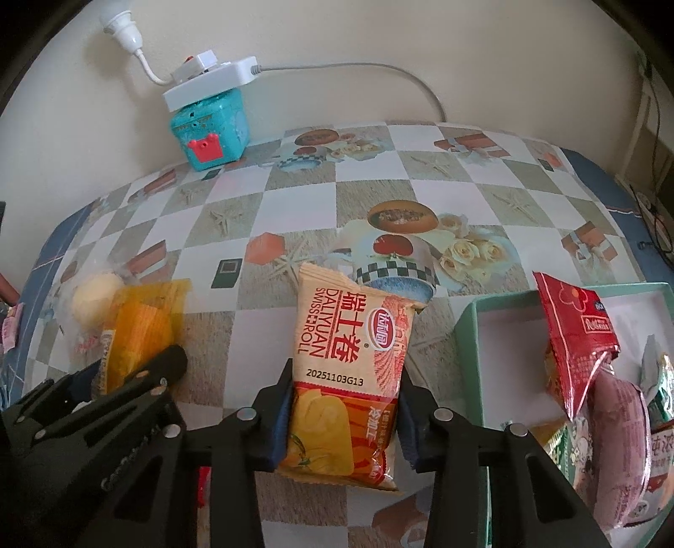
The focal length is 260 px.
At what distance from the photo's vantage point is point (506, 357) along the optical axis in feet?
0.402

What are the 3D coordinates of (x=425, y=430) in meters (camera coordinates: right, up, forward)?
(0.026, -0.042, 0.071)

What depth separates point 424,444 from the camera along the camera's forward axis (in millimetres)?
66

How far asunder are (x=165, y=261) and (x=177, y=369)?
0.114 meters

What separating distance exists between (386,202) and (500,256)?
0.098 metres

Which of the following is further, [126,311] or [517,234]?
[517,234]

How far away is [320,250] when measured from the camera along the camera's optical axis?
0.576ft

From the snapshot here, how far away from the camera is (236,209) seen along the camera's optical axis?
8.36 inches

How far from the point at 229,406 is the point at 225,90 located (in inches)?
12.48

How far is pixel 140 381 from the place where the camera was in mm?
88

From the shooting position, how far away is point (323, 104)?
10.79 inches

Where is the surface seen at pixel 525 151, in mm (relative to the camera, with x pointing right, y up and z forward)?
(254, 201, 246)

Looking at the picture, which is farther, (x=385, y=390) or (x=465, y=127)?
(x=465, y=127)

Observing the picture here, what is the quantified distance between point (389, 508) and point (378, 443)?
0.050 metres

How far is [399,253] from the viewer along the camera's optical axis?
0.169 m

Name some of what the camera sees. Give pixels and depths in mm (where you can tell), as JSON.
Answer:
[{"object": "pink sausage", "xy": [620, 442]}, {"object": "red packet", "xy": [573, 325]}, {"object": "red-and-cream Swiss roll packet", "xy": [349, 337], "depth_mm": 100}, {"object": "green tray", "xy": [475, 337], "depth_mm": 102}]

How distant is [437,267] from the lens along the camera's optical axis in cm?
16.1

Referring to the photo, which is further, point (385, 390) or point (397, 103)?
point (397, 103)
